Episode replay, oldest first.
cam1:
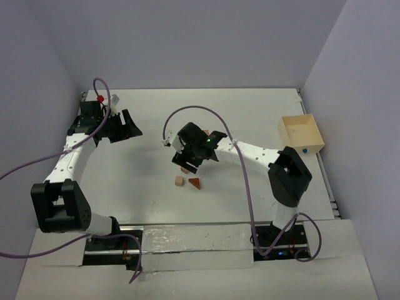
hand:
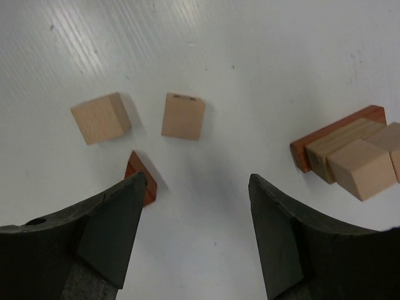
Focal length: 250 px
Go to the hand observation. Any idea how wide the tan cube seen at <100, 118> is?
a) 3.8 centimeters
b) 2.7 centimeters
a

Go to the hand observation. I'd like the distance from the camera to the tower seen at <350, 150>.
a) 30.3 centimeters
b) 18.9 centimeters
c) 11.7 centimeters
b

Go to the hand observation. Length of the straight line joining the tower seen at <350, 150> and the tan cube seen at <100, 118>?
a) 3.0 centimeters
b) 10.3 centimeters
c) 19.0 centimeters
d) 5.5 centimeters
c

